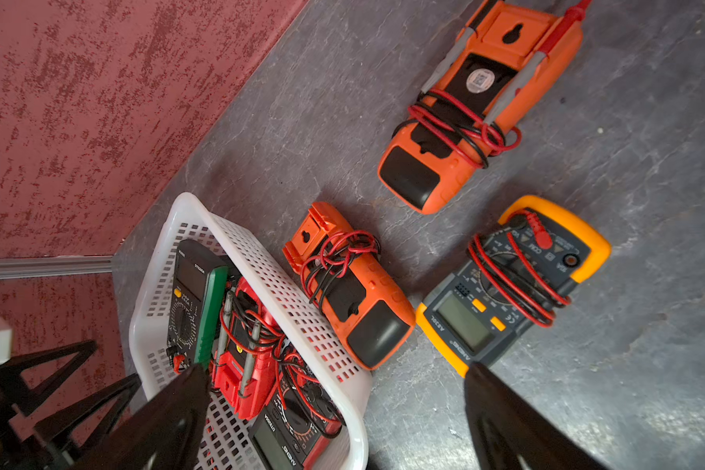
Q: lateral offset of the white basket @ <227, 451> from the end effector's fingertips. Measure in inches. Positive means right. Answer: -5.5
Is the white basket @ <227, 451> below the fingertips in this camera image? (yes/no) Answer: yes
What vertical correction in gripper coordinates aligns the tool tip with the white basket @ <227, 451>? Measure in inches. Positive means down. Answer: 12.3
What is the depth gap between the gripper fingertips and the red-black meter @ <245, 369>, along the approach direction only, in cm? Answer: 15.3
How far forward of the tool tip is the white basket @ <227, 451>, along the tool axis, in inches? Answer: 4.9
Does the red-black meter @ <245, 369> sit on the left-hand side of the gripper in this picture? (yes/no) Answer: yes
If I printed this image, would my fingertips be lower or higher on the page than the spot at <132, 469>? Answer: higher
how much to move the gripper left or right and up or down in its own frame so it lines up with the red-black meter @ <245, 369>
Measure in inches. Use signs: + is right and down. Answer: (-4.2, 7.7)
